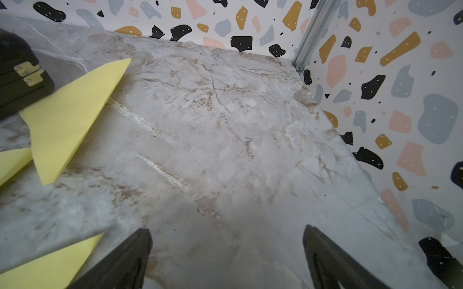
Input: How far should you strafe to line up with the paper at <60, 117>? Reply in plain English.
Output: To be in line with the paper at <60, 117>, the fingertips should slide 18 cm to the left.
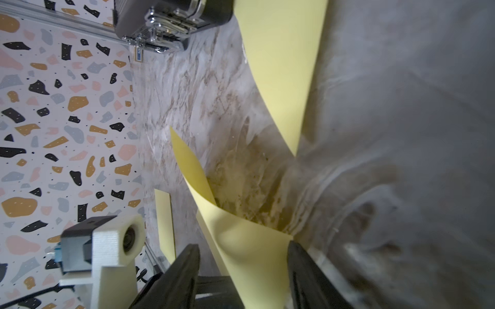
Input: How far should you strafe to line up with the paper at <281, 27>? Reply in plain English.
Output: To be in line with the paper at <281, 27>, the fingertips should slide 2 cm to the right.
